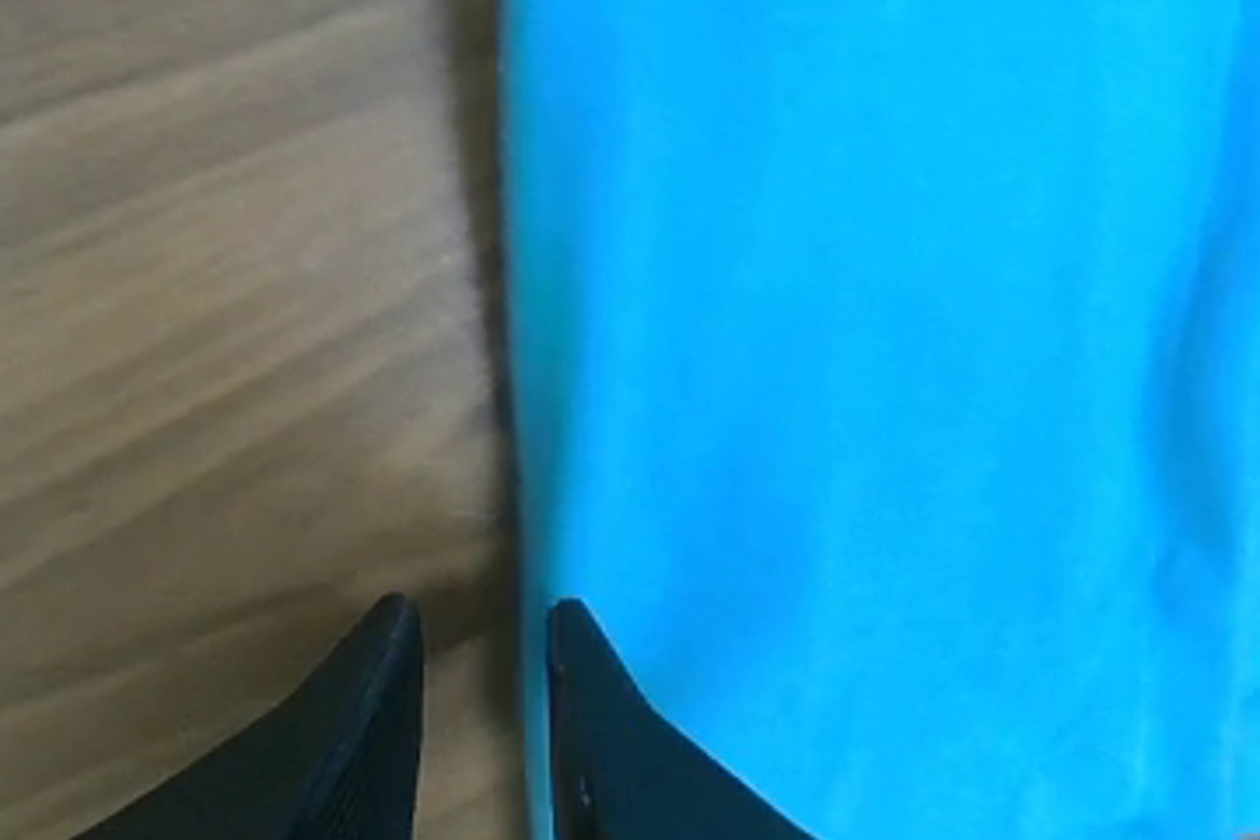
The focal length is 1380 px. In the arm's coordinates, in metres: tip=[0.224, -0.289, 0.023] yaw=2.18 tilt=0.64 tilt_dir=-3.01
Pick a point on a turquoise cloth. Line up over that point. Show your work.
Turquoise cloth: at (1072, 54)
Going straight down, the gripper lands at: (449, 594)
Offset right in the image ≈ 0.073 m
Offset up in the image ≈ 0.060 m
Image right, in the arm's axes = (cos(yaw), sin(yaw)) = (cos(2.18), sin(2.18)) = (-0.572, 0.820)
Image up, in the arm's axes = (-sin(yaw), cos(yaw)) = (-0.820, -0.572)
Move = offset right · image right + offset up · image up = 0.073 · (-0.572, 0.820) + 0.060 · (-0.820, -0.572) = (-0.091, 0.026) m
New position = tip + move = (0.224, -0.289) + (-0.091, 0.026) = (0.133, -0.263) m
Distance to move = √((-0.091)² + 0.026²) = 0.095 m
Lined up already (within 0.02 m)? 0.095 ≥ 0.02, so no
